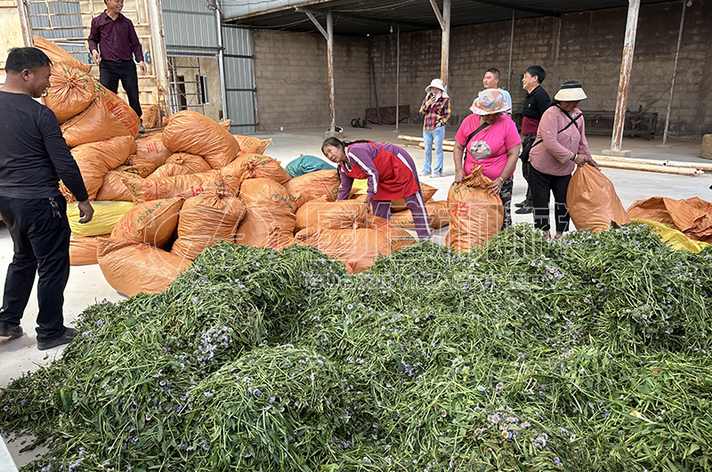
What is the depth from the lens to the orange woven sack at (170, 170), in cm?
404.3
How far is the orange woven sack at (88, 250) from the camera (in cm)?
358.0
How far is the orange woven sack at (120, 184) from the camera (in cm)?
366.8
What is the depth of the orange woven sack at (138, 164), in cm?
406.2
